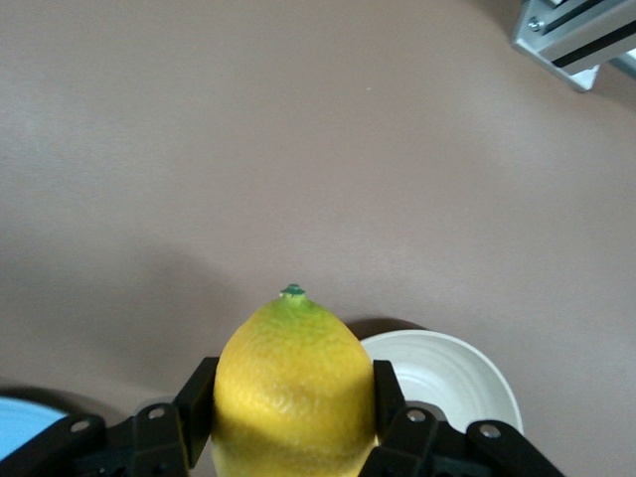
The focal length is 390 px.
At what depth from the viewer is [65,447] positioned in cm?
9.6

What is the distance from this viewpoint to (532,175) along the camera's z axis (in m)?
0.305

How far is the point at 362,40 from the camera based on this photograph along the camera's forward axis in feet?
0.865

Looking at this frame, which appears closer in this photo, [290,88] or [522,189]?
[290,88]

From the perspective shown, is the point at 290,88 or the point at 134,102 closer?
the point at 134,102

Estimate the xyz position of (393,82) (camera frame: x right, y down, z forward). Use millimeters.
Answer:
(51, -113, 271)

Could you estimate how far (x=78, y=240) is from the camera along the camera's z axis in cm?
22.1

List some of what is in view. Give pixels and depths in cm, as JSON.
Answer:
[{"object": "cream plate", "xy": [468, 382], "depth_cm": 27.6}, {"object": "lemon", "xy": [292, 388], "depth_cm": 12.0}]

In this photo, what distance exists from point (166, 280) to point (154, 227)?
3.3 centimetres

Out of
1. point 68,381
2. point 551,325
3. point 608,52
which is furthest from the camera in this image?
point 551,325

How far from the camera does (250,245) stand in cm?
24.8

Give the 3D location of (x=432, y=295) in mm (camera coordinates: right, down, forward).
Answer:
(82, 39, 284)

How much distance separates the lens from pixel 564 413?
32.1 cm

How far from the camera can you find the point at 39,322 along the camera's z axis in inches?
8.53

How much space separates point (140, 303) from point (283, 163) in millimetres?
124

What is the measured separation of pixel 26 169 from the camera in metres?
0.213

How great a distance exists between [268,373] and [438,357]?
180 mm

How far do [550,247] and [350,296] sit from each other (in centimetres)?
17.6
